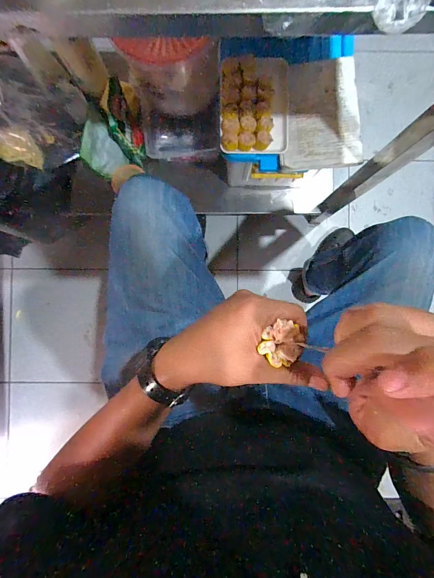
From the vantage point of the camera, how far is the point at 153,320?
16.87 inches

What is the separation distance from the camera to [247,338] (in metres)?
0.25

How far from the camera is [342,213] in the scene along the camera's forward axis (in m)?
1.04

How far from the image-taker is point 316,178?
89.6cm

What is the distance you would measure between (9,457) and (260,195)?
1.23 metres

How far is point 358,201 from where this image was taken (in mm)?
1034

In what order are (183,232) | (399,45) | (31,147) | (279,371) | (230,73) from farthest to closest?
(399,45) > (31,147) > (230,73) > (183,232) > (279,371)

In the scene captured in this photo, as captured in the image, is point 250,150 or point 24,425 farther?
point 24,425

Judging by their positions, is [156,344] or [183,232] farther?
[183,232]

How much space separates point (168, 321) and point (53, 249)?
80.7 centimetres

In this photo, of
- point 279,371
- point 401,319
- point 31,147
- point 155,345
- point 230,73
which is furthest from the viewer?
point 31,147

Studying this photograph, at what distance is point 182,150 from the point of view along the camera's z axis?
844 millimetres

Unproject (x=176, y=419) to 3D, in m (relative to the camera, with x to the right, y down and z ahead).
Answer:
(-0.054, 0.173, 0.389)

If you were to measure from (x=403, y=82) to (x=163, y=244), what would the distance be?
113.8 centimetres

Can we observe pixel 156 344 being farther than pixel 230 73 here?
No

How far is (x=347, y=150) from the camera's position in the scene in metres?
0.64

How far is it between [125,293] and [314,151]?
20.16 inches

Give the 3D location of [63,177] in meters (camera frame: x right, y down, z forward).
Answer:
(-0.486, -0.353, 0.929)

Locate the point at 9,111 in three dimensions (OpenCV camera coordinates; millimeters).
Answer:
(-502, -430, 709)

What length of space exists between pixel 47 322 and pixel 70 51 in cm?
83.7

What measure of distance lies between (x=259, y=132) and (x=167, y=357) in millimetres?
546

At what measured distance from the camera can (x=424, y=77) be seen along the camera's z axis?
3.282 ft

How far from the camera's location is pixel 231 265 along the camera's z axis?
1.04 m
